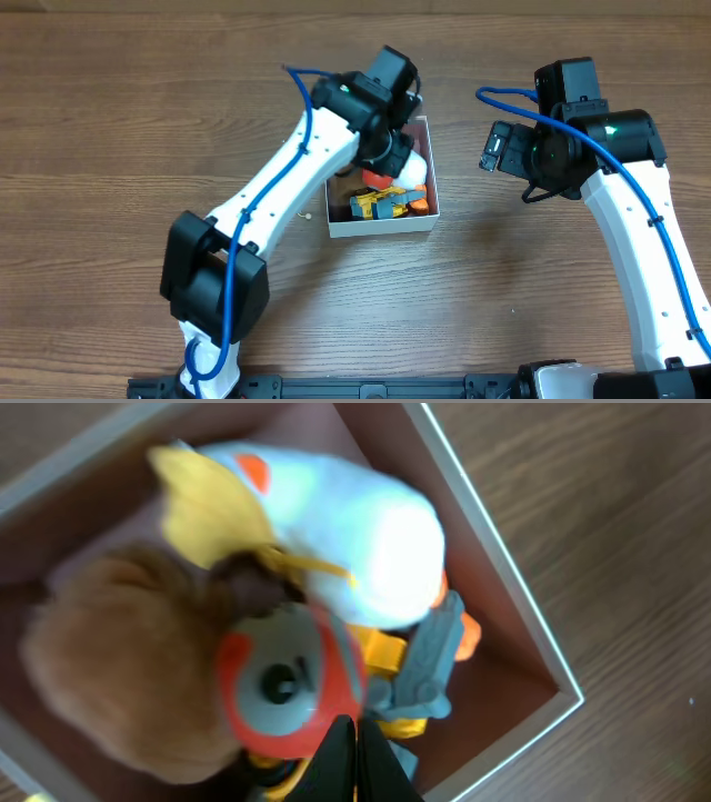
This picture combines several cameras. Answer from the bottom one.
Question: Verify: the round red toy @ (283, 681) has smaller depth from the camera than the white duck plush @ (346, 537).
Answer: Yep

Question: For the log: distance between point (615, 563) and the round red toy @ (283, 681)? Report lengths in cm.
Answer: Roughly 25.9 centimeters.

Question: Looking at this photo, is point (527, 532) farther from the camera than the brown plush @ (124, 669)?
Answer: Yep

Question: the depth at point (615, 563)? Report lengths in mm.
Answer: Somewhere near 257 millimeters.

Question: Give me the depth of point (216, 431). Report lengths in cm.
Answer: About 16.1 centimeters from the camera.

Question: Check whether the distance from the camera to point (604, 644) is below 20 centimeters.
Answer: Nope

